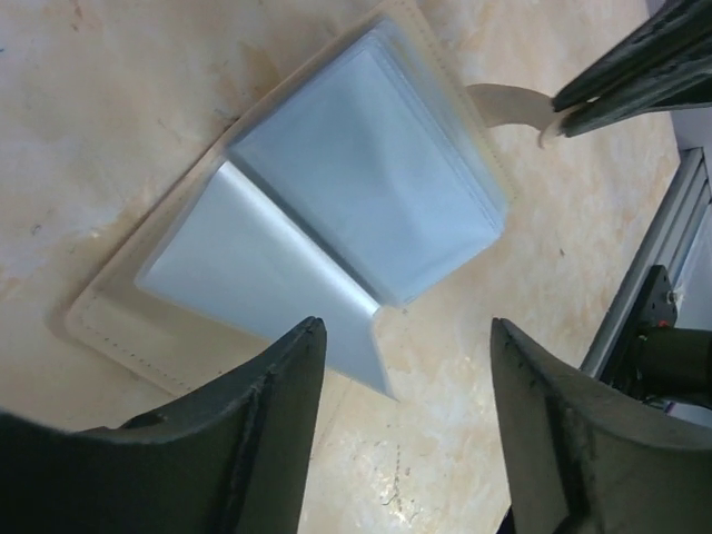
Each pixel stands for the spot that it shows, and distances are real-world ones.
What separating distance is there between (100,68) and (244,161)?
0.159 feet

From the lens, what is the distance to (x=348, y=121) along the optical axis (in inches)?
6.62

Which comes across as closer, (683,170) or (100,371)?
(100,371)

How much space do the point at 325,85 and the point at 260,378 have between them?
0.345ft

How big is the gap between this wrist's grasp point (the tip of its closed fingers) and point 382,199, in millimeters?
59

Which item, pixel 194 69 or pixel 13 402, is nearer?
pixel 13 402

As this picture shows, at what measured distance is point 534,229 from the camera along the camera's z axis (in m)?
0.305

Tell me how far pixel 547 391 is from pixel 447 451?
182 millimetres

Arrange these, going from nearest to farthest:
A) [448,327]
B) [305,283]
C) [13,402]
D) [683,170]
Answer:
[13,402] < [305,283] < [448,327] < [683,170]

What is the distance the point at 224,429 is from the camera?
7.3 centimetres

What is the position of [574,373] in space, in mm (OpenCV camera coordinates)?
(45, 22, 96)

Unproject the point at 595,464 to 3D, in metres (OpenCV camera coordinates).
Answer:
(0.033, 0.027, 0.063)

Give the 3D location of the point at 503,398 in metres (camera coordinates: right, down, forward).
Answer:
(0.039, 0.035, 0.122)

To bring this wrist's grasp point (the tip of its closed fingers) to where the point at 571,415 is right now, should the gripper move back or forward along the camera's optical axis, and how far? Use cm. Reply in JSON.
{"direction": "back", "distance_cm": 7.5}

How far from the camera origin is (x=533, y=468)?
95mm

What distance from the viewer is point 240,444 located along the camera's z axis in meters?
0.078

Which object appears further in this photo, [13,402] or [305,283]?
[305,283]

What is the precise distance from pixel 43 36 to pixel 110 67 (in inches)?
0.66

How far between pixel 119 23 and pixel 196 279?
8.2 centimetres

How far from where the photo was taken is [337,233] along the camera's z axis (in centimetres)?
18.9

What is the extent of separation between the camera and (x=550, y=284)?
0.318 meters

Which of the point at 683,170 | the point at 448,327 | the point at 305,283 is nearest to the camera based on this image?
the point at 305,283

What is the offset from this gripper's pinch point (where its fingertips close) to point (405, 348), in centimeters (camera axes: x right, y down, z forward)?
(0.8, 2.0, 8.3)

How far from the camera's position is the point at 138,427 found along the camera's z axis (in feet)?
0.237

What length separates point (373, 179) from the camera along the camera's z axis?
18.0cm

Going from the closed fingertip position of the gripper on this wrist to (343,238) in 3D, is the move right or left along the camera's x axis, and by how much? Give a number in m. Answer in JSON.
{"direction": "left", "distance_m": 0.020}

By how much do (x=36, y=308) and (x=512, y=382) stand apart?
0.130 meters
